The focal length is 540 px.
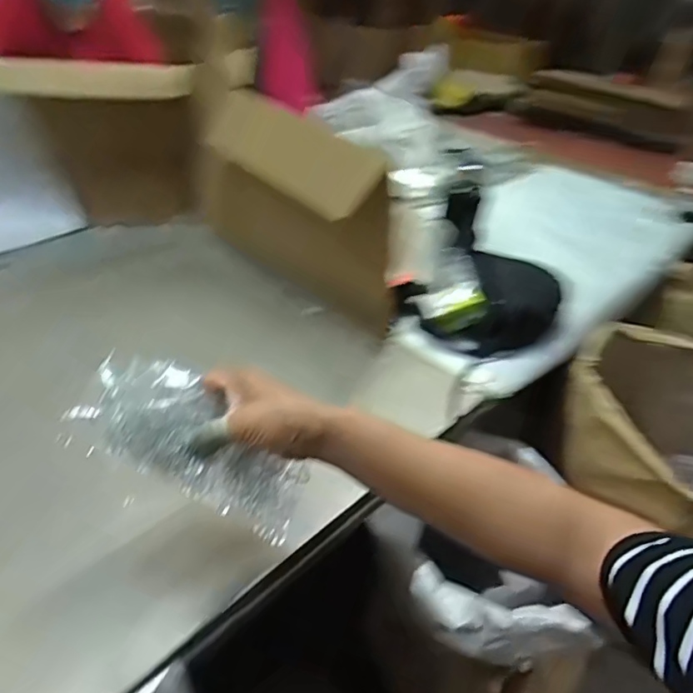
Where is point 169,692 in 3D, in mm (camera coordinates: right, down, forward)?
(-131, 257, 401)

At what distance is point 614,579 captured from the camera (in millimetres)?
335

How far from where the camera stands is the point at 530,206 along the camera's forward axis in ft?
4.390

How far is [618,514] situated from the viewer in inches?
14.93

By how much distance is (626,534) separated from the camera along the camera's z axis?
37.5 cm

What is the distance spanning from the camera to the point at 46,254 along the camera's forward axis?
887mm

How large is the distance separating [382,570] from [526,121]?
7.044ft

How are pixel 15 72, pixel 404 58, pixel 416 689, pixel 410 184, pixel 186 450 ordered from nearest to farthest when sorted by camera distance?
pixel 186 450 < pixel 416 689 < pixel 15 72 < pixel 410 184 < pixel 404 58

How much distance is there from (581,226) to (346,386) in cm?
90.1

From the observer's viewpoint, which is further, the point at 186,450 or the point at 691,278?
the point at 691,278

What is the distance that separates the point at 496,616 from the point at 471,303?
1.303ft

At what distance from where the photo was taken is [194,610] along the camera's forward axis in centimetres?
44.1

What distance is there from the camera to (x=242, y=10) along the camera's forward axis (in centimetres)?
98.4

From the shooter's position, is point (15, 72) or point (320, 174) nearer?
point (320, 174)

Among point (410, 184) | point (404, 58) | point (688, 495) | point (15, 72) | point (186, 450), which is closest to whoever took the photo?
point (186, 450)

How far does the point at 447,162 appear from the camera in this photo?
1323 millimetres

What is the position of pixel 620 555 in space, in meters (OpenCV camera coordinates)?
(0.175, 0.133, 0.345)

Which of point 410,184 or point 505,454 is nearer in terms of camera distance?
point 505,454

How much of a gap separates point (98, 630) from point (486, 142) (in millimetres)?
1994

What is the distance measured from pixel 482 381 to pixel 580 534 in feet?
1.049

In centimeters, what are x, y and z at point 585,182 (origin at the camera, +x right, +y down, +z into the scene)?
(66.5, -45.5, 149.8)

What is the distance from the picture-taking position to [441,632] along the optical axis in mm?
591

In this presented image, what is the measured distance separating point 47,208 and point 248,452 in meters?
0.738
